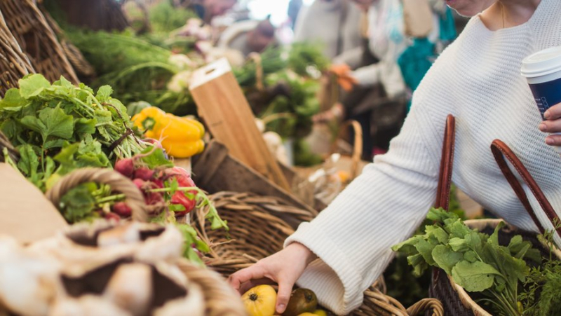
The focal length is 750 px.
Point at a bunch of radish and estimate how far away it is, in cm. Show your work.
Position in the image: (158, 188)
Opposite edges: (115, 169), (199, 198)
Apparent size = √((199 - 115)² + (198 - 169)²) = 89 px
Physical size ≈ 12.1 cm
Distance = focal length · physical size / apparent size = 750 · 12.1 / 89 = 102.0 cm
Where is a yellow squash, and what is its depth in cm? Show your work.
Position in the image: (172, 132)
Opposite edges: (135, 115), (204, 147)
Apparent size = √((204 - 135)² + (147 - 115)²) = 76 px
Physical size ≈ 15.0 cm
Distance = focal length · physical size / apparent size = 750 · 15.0 / 76 = 148.0 cm
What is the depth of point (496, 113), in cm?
125.2
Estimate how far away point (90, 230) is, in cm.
88.5
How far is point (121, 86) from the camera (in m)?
1.78
